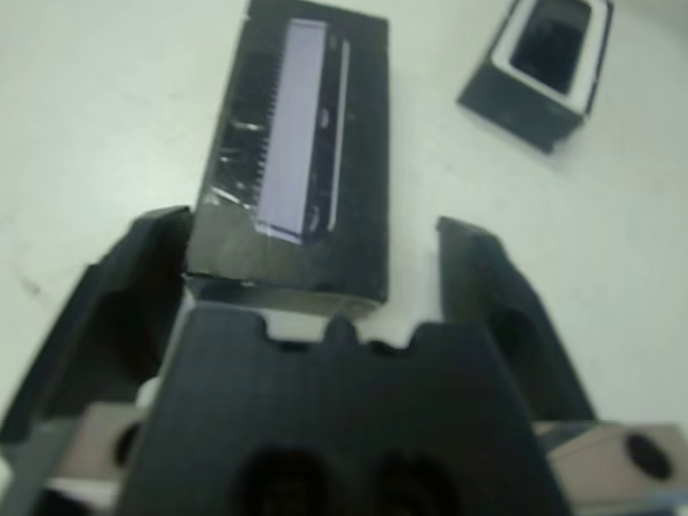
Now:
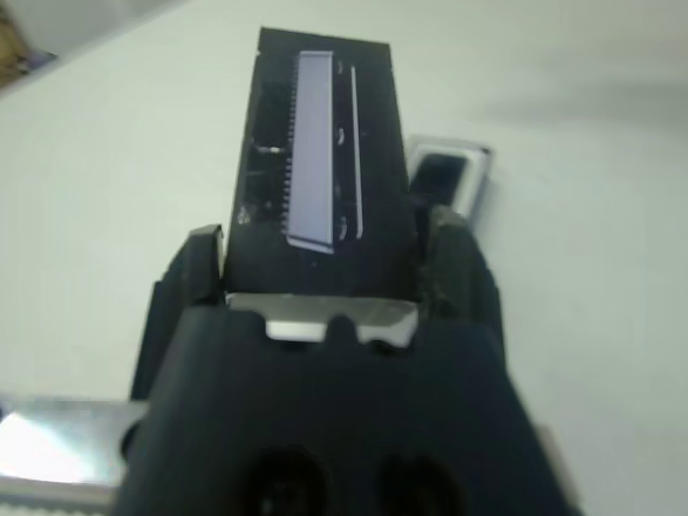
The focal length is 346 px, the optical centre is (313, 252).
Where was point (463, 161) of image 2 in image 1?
[588, 11]
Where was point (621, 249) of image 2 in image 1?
[683, 146]
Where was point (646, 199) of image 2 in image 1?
out of view
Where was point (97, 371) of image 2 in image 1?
[140, 121]
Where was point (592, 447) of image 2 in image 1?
[653, 291]
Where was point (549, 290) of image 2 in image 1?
[631, 161]
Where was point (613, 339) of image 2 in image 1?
[673, 215]
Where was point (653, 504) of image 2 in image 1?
out of view
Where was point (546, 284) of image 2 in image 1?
[629, 156]
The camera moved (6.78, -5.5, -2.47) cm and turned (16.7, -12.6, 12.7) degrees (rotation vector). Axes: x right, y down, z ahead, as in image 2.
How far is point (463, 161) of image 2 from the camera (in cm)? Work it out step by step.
Match in image 1: (588, 11)
Lens distortion: too large to triangulate
Depth by eye ≈ 20.1 cm
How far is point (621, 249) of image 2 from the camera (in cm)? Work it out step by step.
Match in image 1: (683, 146)
Lens distortion: too large to triangulate
Depth by eye ≈ 17.5 cm
